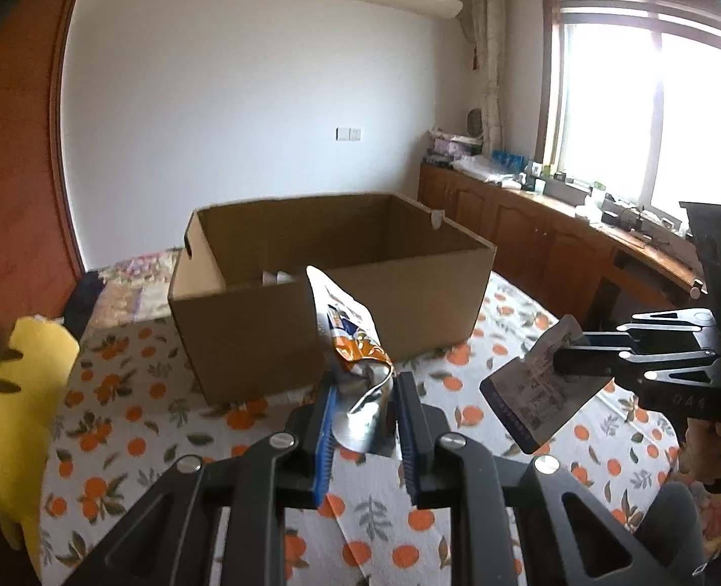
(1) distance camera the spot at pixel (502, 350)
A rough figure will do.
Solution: 0.35m
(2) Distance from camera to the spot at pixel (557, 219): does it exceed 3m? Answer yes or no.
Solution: no
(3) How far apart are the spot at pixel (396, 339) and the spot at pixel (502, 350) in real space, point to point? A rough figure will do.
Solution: 0.15m
